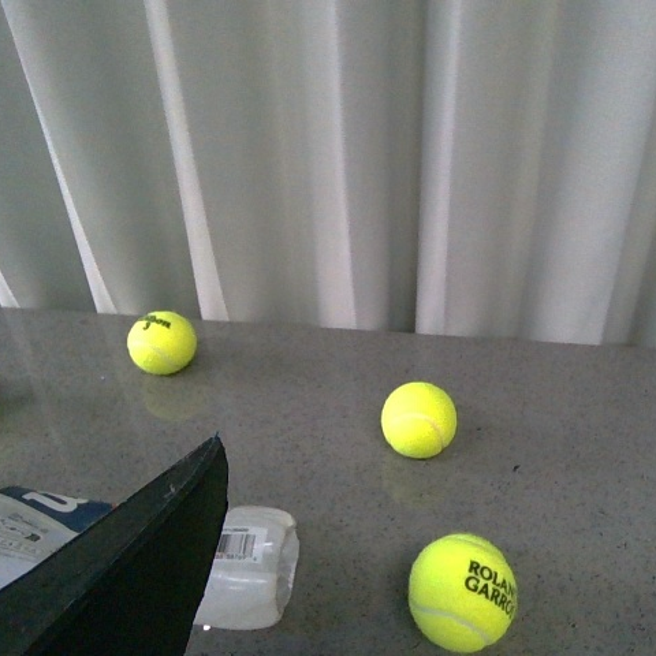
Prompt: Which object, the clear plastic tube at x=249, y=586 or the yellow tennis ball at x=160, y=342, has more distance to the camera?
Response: The yellow tennis ball is more distant.

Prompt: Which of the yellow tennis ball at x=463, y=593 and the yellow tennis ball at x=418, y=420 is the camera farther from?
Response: It's the yellow tennis ball at x=418, y=420.

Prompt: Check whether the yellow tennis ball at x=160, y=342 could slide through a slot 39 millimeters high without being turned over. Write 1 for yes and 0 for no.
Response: 0

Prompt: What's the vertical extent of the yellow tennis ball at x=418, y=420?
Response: It's 62 millimeters tall.

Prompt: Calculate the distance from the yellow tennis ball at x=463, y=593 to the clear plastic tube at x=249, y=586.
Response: Just about 123 millimeters.

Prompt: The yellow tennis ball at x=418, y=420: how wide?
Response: 65 millimeters

